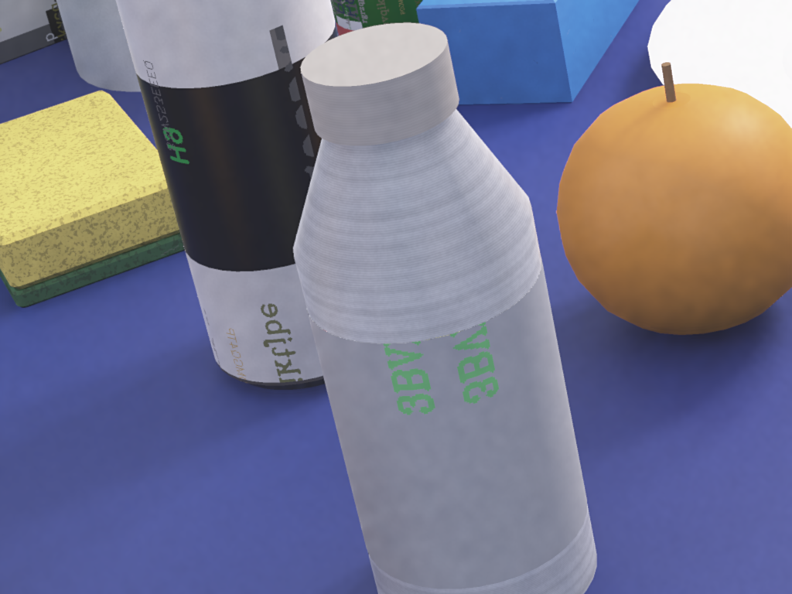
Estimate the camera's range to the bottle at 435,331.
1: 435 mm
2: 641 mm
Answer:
1
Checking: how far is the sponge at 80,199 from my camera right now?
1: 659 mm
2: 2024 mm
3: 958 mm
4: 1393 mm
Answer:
1
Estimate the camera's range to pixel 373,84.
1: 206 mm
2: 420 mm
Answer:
2
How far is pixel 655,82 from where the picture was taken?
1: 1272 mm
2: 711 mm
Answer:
2
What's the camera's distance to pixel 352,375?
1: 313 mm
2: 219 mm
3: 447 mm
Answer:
3
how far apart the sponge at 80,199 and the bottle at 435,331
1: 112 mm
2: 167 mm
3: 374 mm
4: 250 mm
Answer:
4
